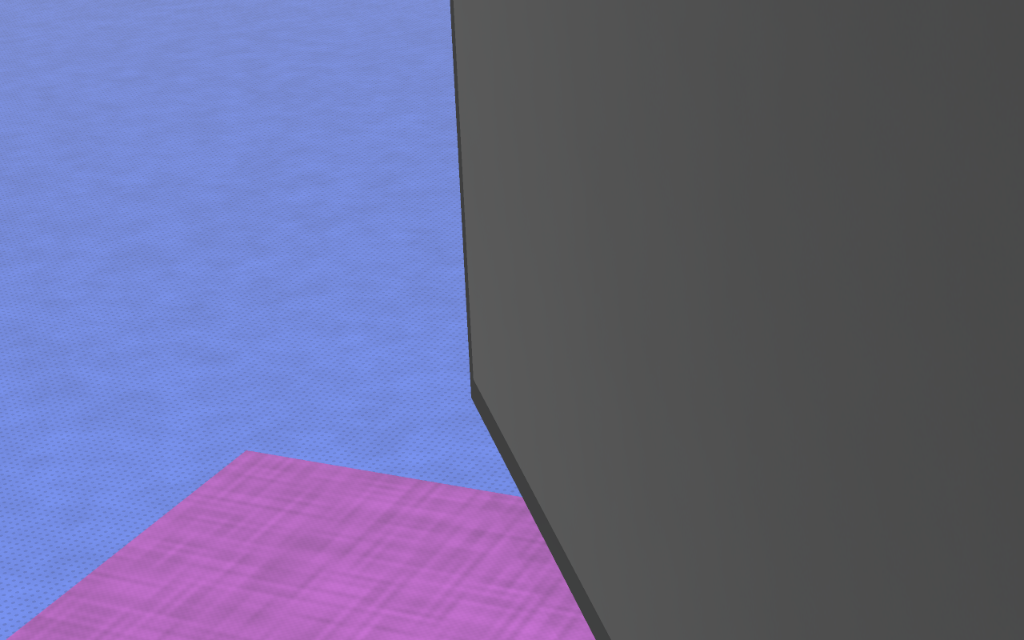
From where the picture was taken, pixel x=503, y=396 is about 62.3 centimetres away.
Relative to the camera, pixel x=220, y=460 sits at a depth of 238.2 centimetres.
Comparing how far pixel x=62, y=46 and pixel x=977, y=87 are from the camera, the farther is pixel x=62, y=46.
